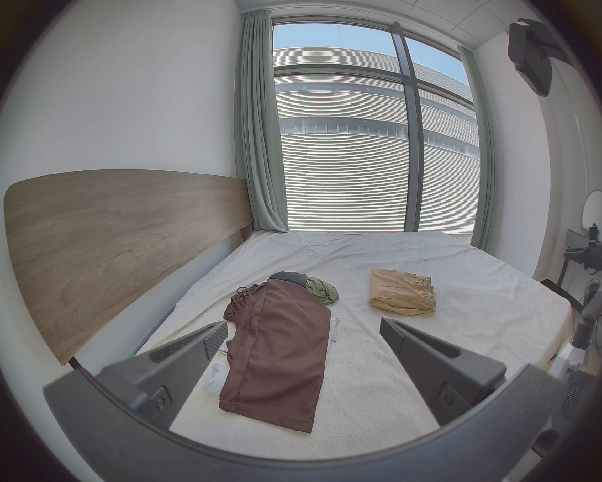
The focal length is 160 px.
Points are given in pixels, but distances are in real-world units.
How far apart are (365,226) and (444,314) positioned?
1239mm

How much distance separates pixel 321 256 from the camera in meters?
0.91

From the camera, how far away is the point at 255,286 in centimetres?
54.9

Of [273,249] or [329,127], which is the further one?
[329,127]

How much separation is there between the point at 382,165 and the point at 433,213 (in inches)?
29.86

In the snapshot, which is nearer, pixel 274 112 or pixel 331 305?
pixel 331 305

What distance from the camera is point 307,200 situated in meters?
1.48

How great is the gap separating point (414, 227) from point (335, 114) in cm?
136.2

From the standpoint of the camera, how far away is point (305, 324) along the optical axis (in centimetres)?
39.8

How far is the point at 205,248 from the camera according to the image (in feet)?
2.46

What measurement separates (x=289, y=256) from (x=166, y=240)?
607 millimetres

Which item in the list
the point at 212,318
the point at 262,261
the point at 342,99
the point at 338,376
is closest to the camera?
the point at 338,376

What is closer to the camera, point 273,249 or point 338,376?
point 338,376

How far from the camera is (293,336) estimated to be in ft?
1.18

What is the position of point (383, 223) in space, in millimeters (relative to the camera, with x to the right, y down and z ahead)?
(855, -185, 1566)

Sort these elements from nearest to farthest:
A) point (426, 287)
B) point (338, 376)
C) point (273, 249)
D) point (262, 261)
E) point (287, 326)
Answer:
point (338, 376)
point (287, 326)
point (426, 287)
point (262, 261)
point (273, 249)

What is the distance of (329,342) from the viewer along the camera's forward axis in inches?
14.82

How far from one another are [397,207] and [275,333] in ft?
5.51

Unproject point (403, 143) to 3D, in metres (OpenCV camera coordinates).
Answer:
(1.042, -0.996, 1.329)

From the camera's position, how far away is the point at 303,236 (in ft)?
4.28

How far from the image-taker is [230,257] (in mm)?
932

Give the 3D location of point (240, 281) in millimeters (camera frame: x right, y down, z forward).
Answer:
(-251, 164, 639)

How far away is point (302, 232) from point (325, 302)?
0.97 meters
